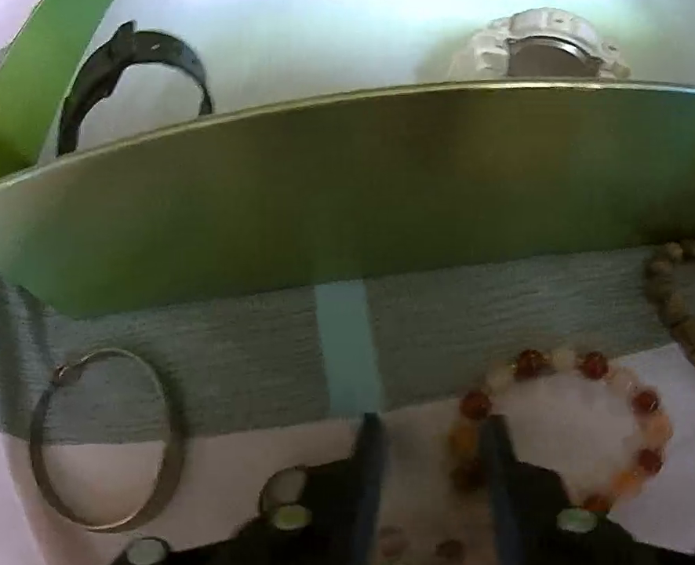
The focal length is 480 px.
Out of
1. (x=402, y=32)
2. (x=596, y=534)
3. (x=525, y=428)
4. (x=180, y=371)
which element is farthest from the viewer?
(x=402, y=32)

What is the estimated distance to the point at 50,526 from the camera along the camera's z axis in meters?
0.119

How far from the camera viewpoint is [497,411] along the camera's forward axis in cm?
12.1

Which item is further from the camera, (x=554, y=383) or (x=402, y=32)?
(x=402, y=32)

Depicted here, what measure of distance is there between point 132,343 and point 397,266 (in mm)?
88

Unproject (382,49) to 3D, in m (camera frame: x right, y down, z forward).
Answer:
(0.012, -0.099, 0.188)

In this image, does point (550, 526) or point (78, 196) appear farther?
point (78, 196)

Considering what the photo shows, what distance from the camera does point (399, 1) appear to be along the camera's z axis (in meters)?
0.204

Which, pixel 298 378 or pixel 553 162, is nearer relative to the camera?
pixel 553 162

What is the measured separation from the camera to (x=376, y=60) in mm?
184

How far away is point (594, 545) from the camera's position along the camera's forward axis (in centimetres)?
6.4

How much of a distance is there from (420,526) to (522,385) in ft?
0.155

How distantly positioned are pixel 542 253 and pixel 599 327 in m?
0.028

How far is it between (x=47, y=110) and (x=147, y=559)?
14.8 centimetres

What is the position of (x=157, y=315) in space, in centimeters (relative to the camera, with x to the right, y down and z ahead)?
(-6.2, 1.0, 14.8)

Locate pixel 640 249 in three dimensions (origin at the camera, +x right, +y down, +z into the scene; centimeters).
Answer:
(9.4, -1.2, 13.5)

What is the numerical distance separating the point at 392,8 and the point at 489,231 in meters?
0.140

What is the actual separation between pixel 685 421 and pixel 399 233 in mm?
99

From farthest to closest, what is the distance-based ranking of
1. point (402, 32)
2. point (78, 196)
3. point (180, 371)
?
point (402, 32), point (180, 371), point (78, 196)

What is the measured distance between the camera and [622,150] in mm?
92

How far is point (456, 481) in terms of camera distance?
115mm

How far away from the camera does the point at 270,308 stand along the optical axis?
0.143 metres

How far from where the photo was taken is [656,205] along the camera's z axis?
0.114 m
